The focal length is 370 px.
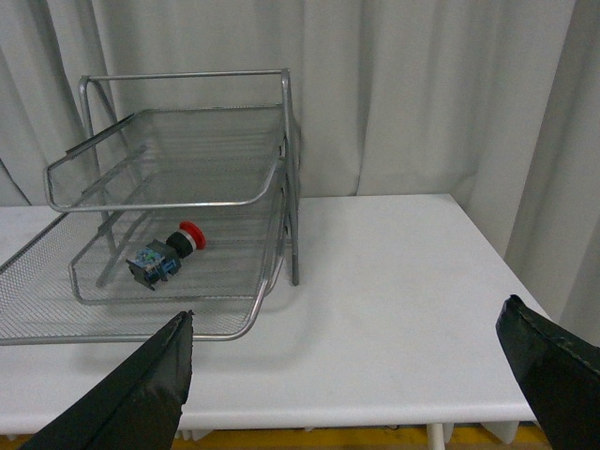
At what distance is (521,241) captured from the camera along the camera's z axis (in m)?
0.792

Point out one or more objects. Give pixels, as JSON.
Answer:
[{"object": "rack", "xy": [271, 178]}]

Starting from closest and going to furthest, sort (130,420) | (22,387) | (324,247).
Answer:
(130,420)
(22,387)
(324,247)

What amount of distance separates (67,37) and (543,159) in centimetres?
85.0

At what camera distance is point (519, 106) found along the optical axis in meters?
0.603

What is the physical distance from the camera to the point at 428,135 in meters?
0.692

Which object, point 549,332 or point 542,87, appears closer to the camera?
point 549,332

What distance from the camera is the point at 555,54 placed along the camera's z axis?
1.823ft

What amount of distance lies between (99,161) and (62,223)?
145 mm

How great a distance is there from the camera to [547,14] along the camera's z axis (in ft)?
1.754

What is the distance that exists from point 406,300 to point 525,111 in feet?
1.238

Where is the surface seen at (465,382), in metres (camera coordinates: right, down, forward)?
(0.172, 0.160, 0.387)

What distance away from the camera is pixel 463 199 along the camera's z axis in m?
0.749

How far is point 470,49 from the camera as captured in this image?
617 millimetres

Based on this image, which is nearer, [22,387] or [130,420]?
[130,420]

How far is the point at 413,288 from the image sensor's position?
1.714ft

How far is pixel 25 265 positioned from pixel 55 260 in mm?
45

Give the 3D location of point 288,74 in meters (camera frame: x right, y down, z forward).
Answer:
(-0.016, -0.206, 0.494)
